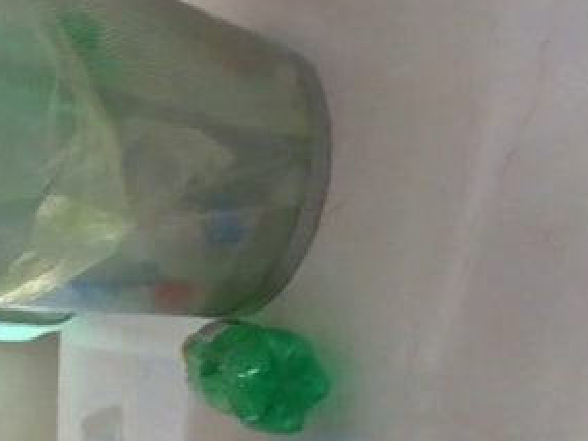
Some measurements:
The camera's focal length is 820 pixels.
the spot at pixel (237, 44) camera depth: 53.4 centimeters
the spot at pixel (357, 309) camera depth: 50.3 centimeters
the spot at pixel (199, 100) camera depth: 48.2 centimeters
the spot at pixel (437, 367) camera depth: 44.3 centimeters
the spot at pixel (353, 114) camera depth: 54.0 centimeters
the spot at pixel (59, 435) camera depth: 82.4 centimeters
